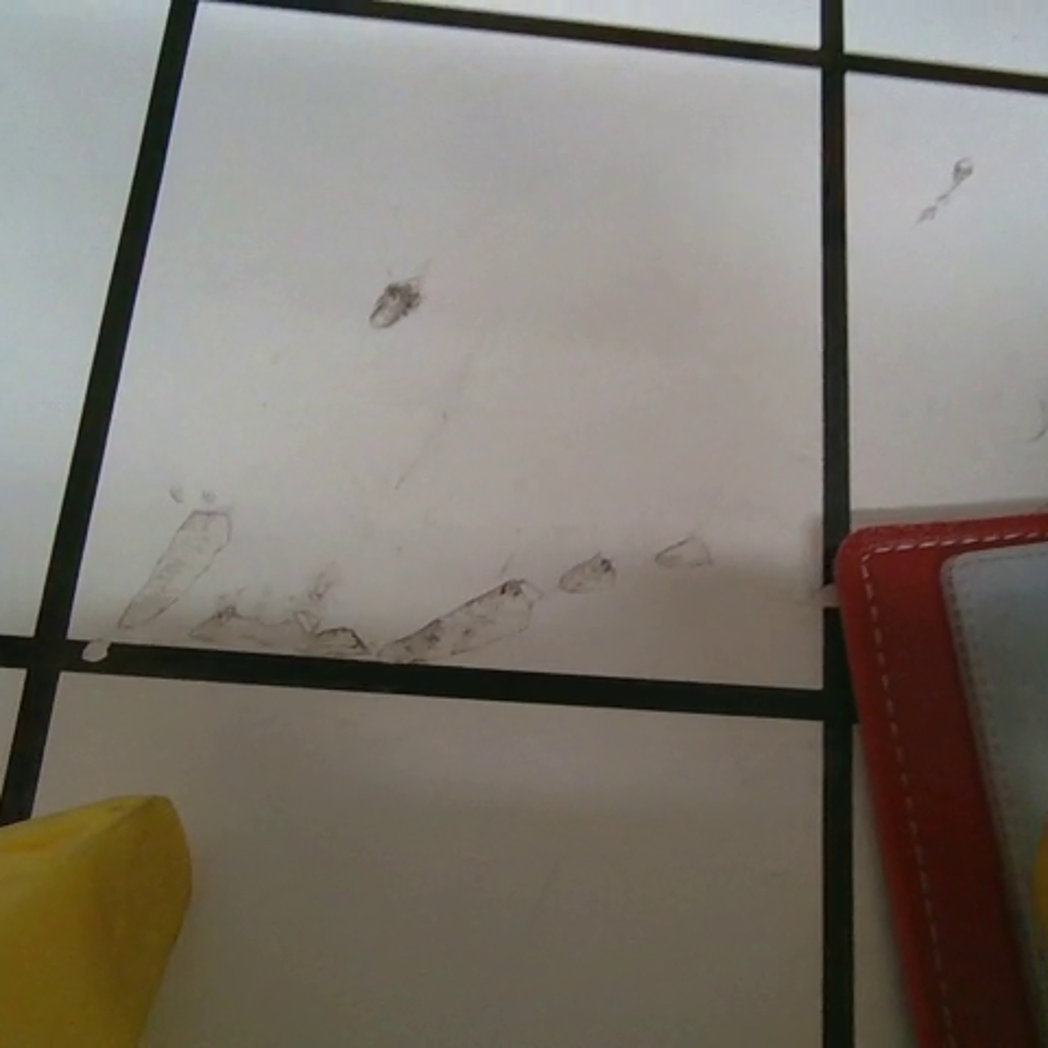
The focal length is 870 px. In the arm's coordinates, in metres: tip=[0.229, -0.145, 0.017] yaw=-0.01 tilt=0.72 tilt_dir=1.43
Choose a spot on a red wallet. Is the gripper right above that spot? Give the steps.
Red wallet: pixel (963, 977)
Spot straight below the gripper: (598, 832)
Gap right in the image ≈ 0.042 m
Gap up in the image ≈ -0.016 m
Image right, in the arm's axes = (cos(yaw), sin(yaw)) = (cos(-0.01), sin(-0.01)) = (1.000, -0.010)
Image up, in the arm's axes = (-sin(yaw), cos(yaw)) = (0.010, 1.000)
Move = gap right * image right + gap up * image up = 0.042 * (1.000, -0.010) + (-0.016) * (0.010, 1.000) = (0.042, -0.016) m
Target = tip + move = (0.229, -0.145) + (0.042, -0.016) = (0.271, -0.161) m
Length of the move = sqrt(0.042^2 + (-0.016)^2) = 0.045 m
Lined up (within 0.02 m)? 0.045 >= 0.02, so no
